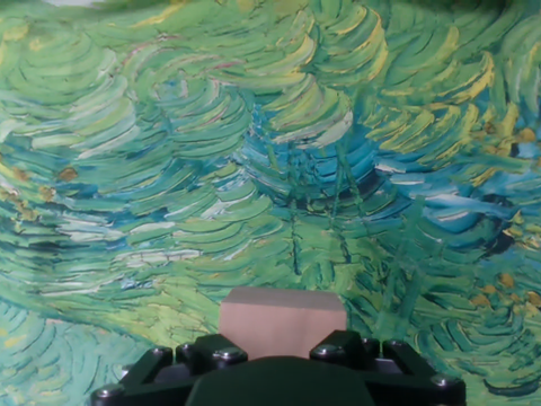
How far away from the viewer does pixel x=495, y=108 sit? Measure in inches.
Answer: Around 14.3 in.
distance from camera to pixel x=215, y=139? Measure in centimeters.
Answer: About 37.6 cm.
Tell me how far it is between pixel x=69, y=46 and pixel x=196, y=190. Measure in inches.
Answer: Approximately 5.5 in.
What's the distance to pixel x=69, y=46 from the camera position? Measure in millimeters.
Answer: The depth is 380 mm.
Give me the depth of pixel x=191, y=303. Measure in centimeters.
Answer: Close to 38.0 cm.
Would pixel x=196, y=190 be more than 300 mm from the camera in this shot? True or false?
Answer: True.
